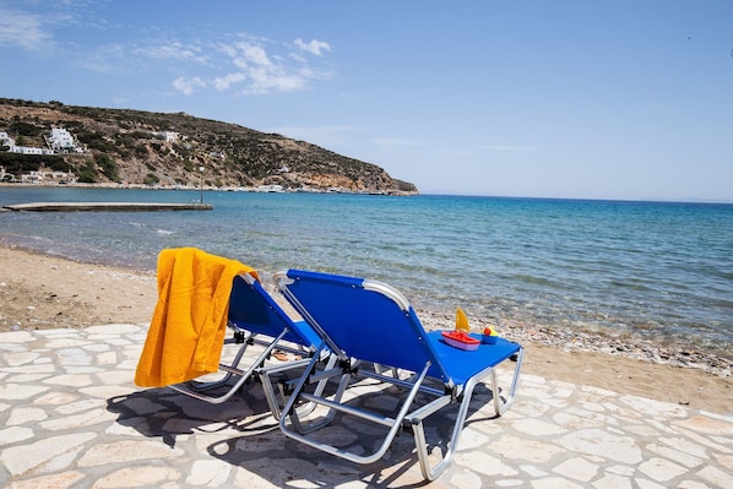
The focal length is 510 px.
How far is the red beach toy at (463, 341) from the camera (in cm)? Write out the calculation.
Edges: (441, 334), (479, 345)
Physical span ≈ 30.9 cm
Span in the image = √((479 − 441)² + (345 − 334)²) = 40 px
Distance = focal length × physical span ÷ span in the image = 510 × 30.9 ÷ 40 = 394.0 cm
